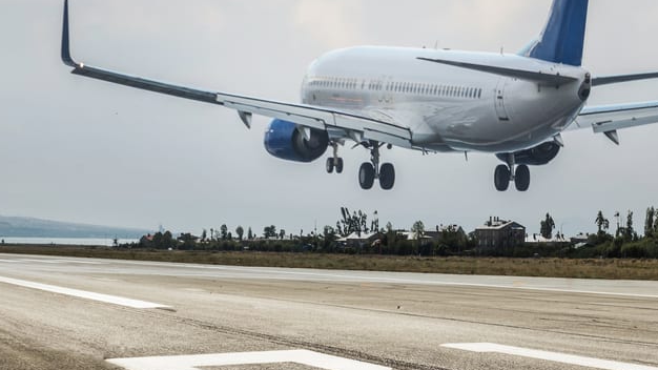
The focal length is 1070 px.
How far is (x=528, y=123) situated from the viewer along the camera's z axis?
1676 inches

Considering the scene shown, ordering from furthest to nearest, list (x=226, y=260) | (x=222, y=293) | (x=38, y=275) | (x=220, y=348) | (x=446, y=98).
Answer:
(x=226, y=260) → (x=446, y=98) → (x=38, y=275) → (x=222, y=293) → (x=220, y=348)

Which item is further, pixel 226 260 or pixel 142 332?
pixel 226 260

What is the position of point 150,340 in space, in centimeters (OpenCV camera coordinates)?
(-141, 123, 874)

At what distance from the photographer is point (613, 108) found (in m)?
47.8

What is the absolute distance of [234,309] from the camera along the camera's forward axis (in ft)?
40.9

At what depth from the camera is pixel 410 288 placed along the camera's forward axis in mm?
20131

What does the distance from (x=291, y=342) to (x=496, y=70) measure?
32150mm

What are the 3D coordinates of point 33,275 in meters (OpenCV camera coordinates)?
(-6.27, 1.92, 23.41)

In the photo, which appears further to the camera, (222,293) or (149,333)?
(222,293)

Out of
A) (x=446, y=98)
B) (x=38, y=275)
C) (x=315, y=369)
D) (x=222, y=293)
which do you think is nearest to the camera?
(x=315, y=369)

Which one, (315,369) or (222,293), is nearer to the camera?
(315,369)

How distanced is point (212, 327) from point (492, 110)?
1346 inches

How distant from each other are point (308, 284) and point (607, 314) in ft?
32.0

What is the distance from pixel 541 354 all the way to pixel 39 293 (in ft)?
32.1

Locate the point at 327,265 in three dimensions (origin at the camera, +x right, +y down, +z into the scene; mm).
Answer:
(-48, 3786, 51093)

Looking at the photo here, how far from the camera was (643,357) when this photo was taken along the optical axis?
7.61 meters

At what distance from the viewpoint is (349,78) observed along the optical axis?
2044 inches

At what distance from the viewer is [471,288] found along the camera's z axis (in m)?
20.5

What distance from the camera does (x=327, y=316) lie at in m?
11.4

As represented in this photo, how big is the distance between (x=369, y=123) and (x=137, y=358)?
4146 cm

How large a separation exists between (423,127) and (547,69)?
817 cm

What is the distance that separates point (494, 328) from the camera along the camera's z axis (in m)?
10.2
